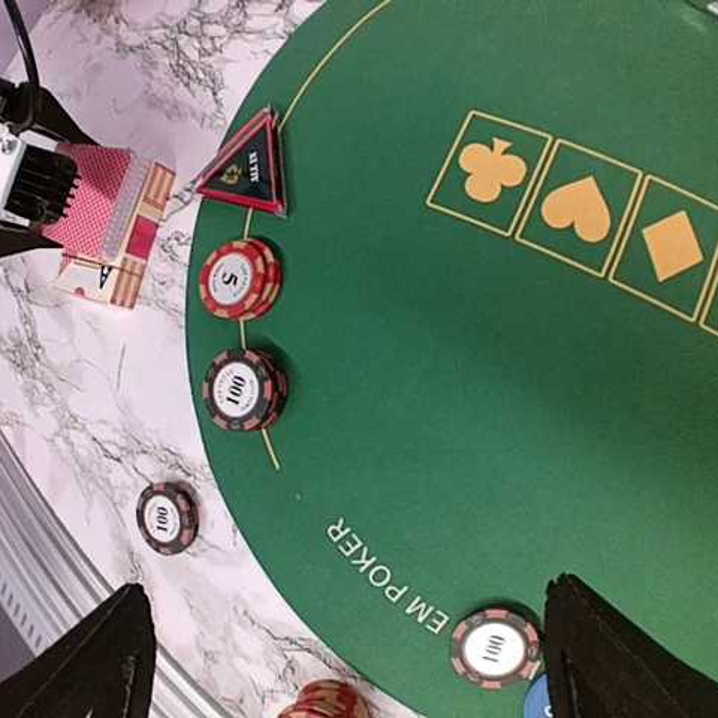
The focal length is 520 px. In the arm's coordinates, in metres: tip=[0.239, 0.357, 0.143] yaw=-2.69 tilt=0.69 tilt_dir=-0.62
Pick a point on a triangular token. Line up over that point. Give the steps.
Triangular token: at (243, 175)
Where the gripper would land: (459, 513)
Error right in the image ≈ -0.107 m
Error up in the image ≈ 0.174 m
Image right, in the arm's axes = (cos(yaw), sin(yaw)) = (cos(-2.69), sin(-2.69)) = (-0.900, -0.436)
Image up, in the arm's axes = (-sin(yaw), cos(yaw)) = (0.436, -0.900)
Move = error right * image right + error up * image up = -0.107 * (-0.900, -0.436) + 0.174 * (0.436, -0.900) = (0.172, -0.110) m
Target = tip + move = (0.239, 0.357) + (0.172, -0.110) = (0.411, 0.247) m
Length of the move = sqrt(0.172^2 + (-0.110)^2) = 0.204 m
Lined up already (within 0.02 m)? 0.204 >= 0.02, so no
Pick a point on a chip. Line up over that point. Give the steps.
Chip: at (495, 646)
Where the gripper would land: (459, 513)
Error right in the image ≈ 0.019 m
Error up in the image ≈ -0.060 m
Image right, in the arm's axes = (cos(yaw), sin(yaw)) = (cos(-2.69), sin(-2.69)) = (-0.900, -0.436)
Image up, in the arm's axes = (-sin(yaw), cos(yaw)) = (0.436, -0.900)
Move = error right * image right + error up * image up = 0.019 * (-0.900, -0.436) + (-0.060) * (0.436, -0.900) = (-0.043, 0.046) m
Target = tip + move = (0.239, 0.357) + (-0.043, 0.046) = (0.196, 0.403) m
Length of the move = sqrt((-0.043)^2 + 0.046^2) = 0.063 m
Lined up already (within 0.02 m)? 0.063 >= 0.02, so no
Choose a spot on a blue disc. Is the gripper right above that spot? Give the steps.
Blue disc: at (534, 699)
Where the gripper would land: (459, 513)
Error right in the image ≈ 0.038 m
Error up in the image ≈ -0.089 m
Image right, in the arm's axes = (cos(yaw), sin(yaw)) = (cos(-2.69), sin(-2.69)) = (-0.900, -0.436)
Image up, in the arm's axes = (-sin(yaw), cos(yaw)) = (0.436, -0.900)
Move = error right * image right + error up * image up = 0.038 * (-0.900, -0.436) + (-0.089) * (0.436, -0.900) = (-0.073, 0.064) m
Target = tip + move = (0.239, 0.357) + (-0.073, 0.064) = (0.166, 0.421) m
Length of the move = sqrt((-0.073)^2 + 0.064^2) = 0.097 m
Lined up (within 0.02 m)? 0.097 >= 0.02, so no
